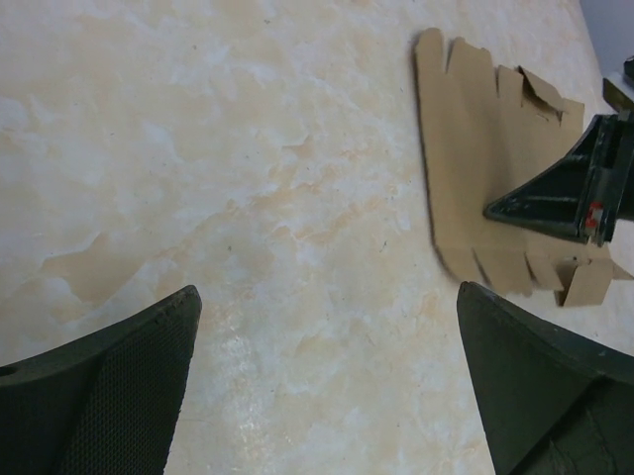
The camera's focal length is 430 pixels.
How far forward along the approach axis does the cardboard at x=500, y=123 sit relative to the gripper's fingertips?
The cardboard at x=500, y=123 is 309 mm ahead.
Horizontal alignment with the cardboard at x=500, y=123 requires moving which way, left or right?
Right for the cardboard at x=500, y=123.
